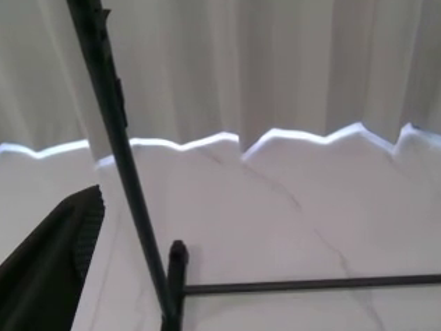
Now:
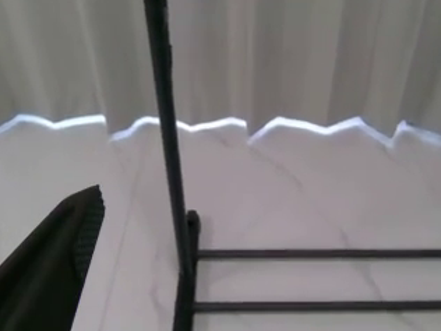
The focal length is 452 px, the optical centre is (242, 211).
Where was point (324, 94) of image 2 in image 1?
[320, 100]
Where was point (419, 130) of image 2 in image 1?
[425, 133]
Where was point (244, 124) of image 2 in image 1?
[237, 139]
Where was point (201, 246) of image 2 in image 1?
[188, 281]
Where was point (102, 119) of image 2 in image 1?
[86, 145]
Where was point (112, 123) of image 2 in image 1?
[97, 149]
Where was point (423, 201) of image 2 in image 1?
[431, 216]
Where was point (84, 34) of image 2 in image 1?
[58, 56]
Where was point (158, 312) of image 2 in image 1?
out of view
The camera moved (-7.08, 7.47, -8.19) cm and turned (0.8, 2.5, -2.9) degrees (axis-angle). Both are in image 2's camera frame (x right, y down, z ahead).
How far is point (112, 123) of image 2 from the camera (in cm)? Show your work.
Same point in image 1: (97, 149)
Lens distortion: small
With the camera's turn undone = (97, 149) rotated by (-0.8, -2.5, 2.9) degrees = (78, 147)
Parallax in x = 78 - 112 = -34 px
Pixels from centre = 78 - 242 = -164 px
Depth = (focal length · move right - pixels from centre · move ahead) / parallax = (452 · (-7.08) - (-164) · (-8.19)) / (-34) = (-3200.16 - 1343.16) / (-34) = -4543.32 / (-34) = 133.6 cm
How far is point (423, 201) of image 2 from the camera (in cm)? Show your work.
Same point in image 1: (431, 216)
Lens distortion: small
With the camera's turn undone = (431, 216) rotated by (-0.8, -2.5, 2.9) degrees = (408, 231)
Parallax in y = 231 - 201 = 30 px
Pixels from centre = 231 - 211 = 20 px
Depth = (focal length · move down - pixels from centre · move ahead) / parallax = (452 · 7.47 - 20 · (-8.19)) / 30 = (3376.44 - (-163.8)) / 30 = 3540.24 / 30 = 118.0 cm
